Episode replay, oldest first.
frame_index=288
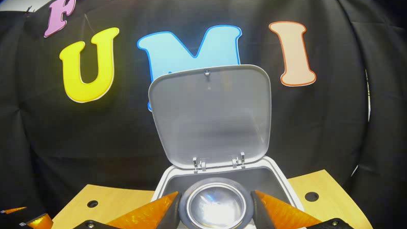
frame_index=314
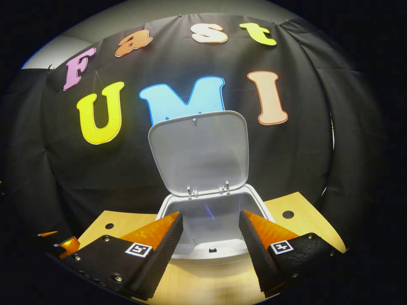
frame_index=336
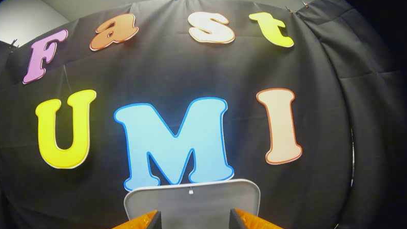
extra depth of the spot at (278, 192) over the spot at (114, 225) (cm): 11.1
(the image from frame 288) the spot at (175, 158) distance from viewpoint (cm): 29.8
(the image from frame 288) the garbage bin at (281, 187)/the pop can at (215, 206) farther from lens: garbage bin
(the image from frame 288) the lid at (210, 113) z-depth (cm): 26.9
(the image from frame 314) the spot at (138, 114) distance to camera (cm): 48.2
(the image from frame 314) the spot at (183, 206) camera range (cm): 30.2
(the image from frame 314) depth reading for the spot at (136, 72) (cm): 43.6
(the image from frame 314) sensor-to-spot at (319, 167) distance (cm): 57.7
